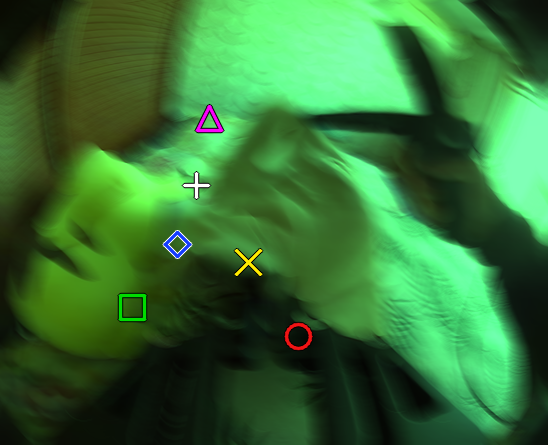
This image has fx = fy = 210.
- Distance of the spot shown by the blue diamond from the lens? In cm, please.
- 41.8 cm.
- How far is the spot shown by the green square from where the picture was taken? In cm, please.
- 27.5 cm.
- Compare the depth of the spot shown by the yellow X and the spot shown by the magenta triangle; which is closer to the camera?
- The spot shown by the yellow X.
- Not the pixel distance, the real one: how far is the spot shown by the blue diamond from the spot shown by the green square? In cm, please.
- 17.5 cm.
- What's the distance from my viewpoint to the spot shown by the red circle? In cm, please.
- 7.5 cm.
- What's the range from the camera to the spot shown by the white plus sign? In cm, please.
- 53.1 cm.
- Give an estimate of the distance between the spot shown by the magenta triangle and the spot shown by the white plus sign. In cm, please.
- 64.9 cm.
